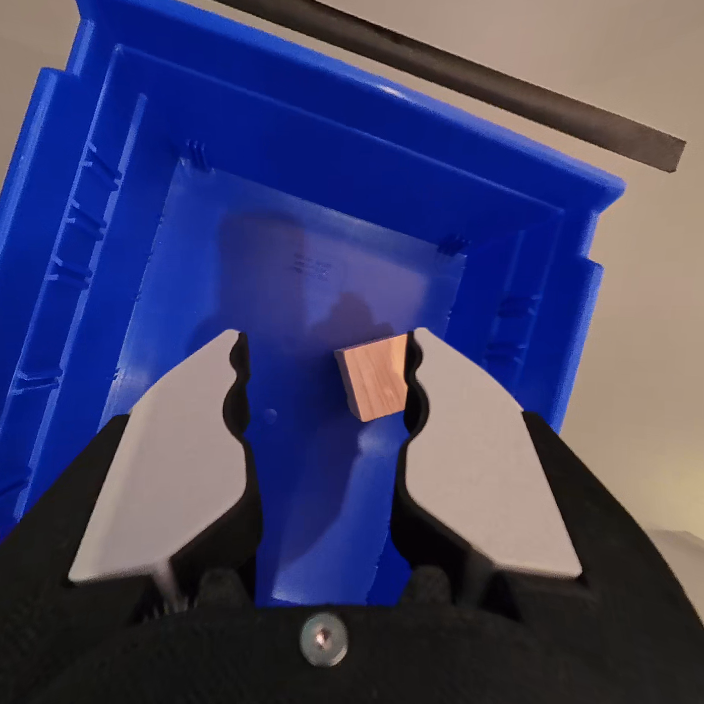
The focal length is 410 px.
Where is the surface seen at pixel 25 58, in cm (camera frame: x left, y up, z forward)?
(18.0, 16.1, 21.6)

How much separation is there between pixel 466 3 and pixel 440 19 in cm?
2.1

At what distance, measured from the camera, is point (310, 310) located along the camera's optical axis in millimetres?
245

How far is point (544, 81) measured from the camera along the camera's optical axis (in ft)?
0.90

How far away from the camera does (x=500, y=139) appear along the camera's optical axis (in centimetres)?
15.8

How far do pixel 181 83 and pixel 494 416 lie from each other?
0.591ft

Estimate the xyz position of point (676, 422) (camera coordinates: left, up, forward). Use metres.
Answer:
(-0.226, -0.050, 0.296)

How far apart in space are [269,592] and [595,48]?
16.09 inches

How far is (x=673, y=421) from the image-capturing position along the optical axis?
0.970 ft

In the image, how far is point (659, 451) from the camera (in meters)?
0.29

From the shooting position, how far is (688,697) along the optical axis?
0.165 ft

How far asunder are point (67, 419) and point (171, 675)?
18.5 cm

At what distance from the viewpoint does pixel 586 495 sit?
0.08 m

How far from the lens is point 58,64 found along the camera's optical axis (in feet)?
0.72

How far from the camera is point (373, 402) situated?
21.2 centimetres

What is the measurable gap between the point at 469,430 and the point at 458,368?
0.02m

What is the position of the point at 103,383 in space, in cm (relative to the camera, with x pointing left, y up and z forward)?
(13.6, -1.8, 21.5)
